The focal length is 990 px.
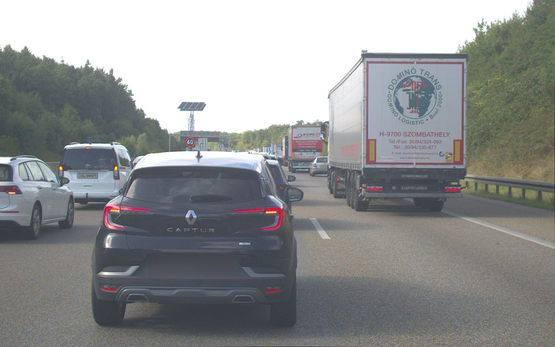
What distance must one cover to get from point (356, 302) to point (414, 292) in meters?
1.11

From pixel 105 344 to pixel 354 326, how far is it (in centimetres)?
232

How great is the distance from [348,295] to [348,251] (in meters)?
4.56

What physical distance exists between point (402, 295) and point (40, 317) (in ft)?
13.0

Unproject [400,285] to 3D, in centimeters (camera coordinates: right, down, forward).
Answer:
(149, 137, 1179)

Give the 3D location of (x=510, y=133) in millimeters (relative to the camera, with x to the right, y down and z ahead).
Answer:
(14082, -2183, 59410)

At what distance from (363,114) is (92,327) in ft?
61.8

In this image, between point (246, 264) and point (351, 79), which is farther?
point (351, 79)

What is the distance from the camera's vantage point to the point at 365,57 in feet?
78.1

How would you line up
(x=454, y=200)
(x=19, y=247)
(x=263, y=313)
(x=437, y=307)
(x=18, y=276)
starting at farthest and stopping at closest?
(x=454, y=200), (x=19, y=247), (x=18, y=276), (x=437, y=307), (x=263, y=313)

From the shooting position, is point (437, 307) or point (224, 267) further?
point (437, 307)

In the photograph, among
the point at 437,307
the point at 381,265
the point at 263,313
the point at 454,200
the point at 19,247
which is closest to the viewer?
the point at 263,313

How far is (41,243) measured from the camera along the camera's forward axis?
17018mm

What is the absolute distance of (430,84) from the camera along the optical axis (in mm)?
23883

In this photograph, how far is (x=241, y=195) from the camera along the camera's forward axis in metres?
8.25

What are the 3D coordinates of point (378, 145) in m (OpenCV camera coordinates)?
(2.48, -0.59, 23.87)

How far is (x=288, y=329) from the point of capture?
8.32 metres

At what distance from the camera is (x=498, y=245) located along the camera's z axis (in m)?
17.0

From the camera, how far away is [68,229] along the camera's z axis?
65.3ft

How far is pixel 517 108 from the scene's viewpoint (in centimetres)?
6160

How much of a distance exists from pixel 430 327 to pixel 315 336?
1241 millimetres

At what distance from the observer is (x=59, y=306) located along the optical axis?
10019mm

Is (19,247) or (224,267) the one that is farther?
(19,247)
